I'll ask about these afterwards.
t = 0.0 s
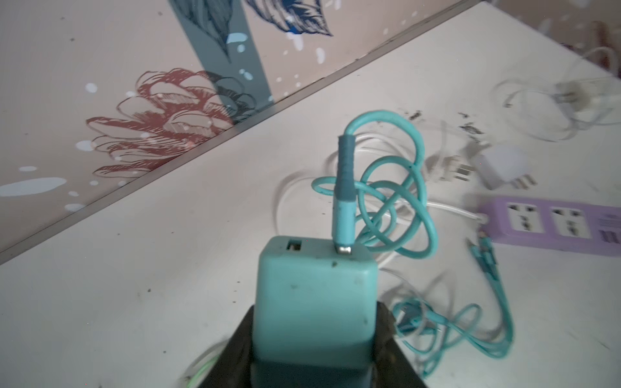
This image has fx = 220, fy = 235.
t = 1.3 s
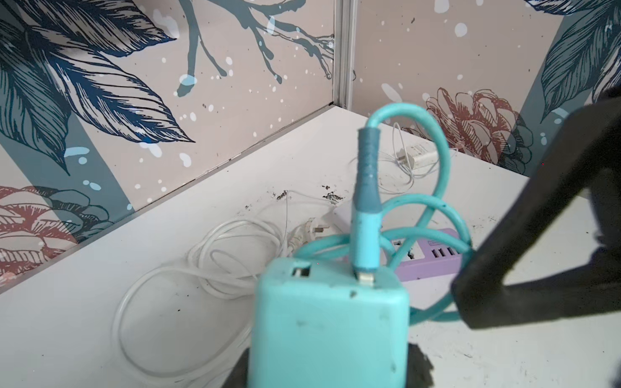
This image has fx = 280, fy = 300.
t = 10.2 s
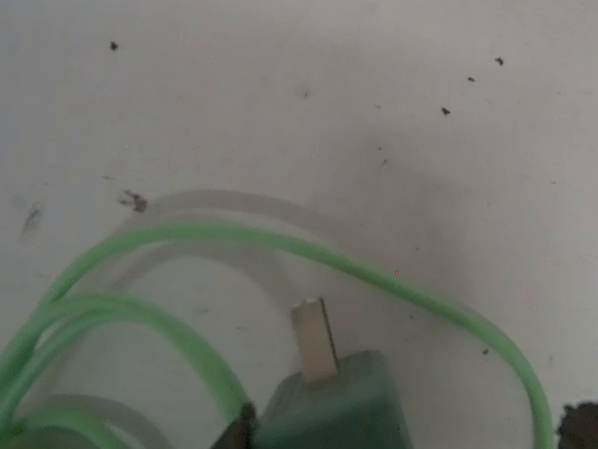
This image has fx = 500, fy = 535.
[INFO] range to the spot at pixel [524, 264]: 12.8 centimeters.
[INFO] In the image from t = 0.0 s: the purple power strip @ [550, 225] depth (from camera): 25.7 centimeters.
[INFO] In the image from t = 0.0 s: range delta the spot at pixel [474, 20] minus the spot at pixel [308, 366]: 38.8 centimeters.
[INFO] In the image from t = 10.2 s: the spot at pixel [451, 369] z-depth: 12.8 centimeters.
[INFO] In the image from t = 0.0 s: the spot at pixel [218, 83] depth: 34.6 centimeters.
